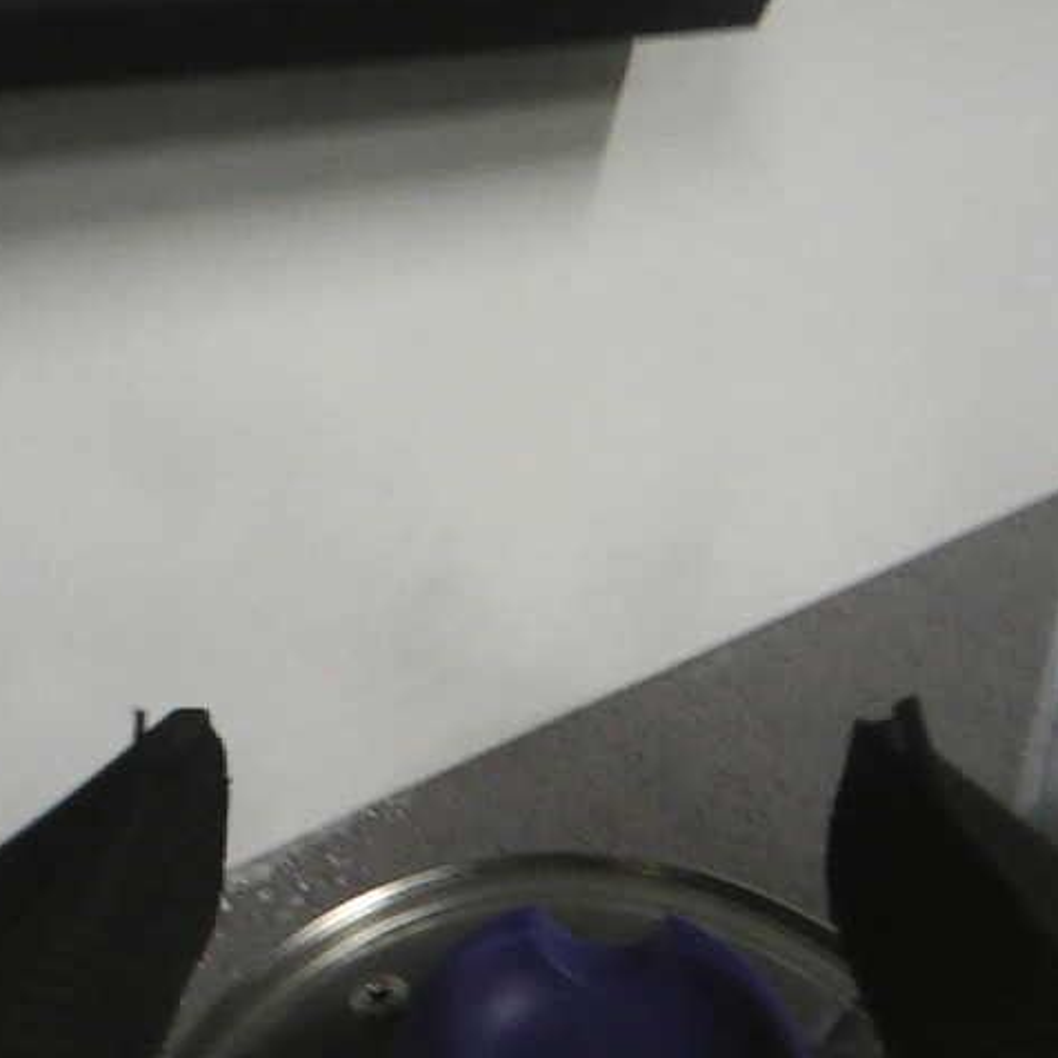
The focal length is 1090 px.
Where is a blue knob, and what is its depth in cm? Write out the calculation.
Position in the image: (614, 1003)
Endpoints: (427, 981), (767, 981)
Apparent span = 767 - 427 = 340 px
Physical span: about 5.6 cm
Distance from the camera = focal length * physical span / apparent span = 1090 * 5.6 / 340 = 18.0 cm
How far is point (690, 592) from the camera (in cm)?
53.5
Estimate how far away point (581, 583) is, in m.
0.49
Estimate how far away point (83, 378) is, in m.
0.34
